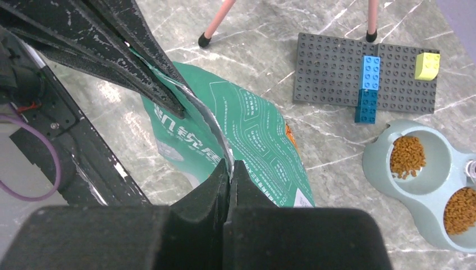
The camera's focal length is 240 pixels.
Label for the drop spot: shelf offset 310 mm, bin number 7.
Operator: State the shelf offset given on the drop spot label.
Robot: The shelf offset on the label is 310 mm.
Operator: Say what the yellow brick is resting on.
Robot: The yellow brick is on the dark grey studded plate.
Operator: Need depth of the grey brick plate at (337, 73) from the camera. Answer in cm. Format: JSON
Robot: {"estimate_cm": 46.6}
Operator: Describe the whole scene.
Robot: A dark gripper reaches over a speckled light surface and touches a crumpled green cloth. Beyond it are a grey studded plate with blue and yellow bricks and a pale double bowl holding brown pellets. Cables and dark equipment are visible on the left.
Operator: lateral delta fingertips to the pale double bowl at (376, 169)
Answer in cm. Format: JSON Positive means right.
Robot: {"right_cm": 26.2}
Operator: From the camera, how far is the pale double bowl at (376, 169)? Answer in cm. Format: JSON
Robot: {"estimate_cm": 46.4}
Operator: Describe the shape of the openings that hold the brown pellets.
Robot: The openings holding the brown pellets are round.
